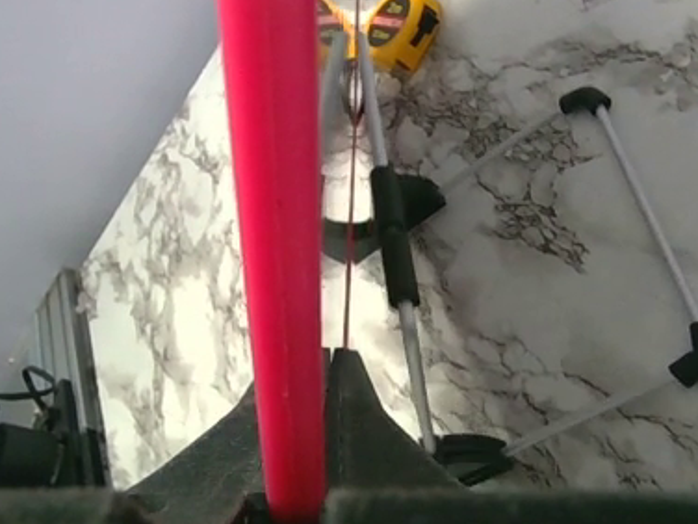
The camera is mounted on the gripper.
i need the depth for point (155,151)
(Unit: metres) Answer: Around 0.795 metres.
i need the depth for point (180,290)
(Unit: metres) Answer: Around 0.623 metres.
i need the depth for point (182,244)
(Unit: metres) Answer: Around 0.654 metres.
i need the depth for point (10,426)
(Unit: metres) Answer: Around 0.639 metres.
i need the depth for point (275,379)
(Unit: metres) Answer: Around 0.069 metres.
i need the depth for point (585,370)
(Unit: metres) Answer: Around 0.304 metres.
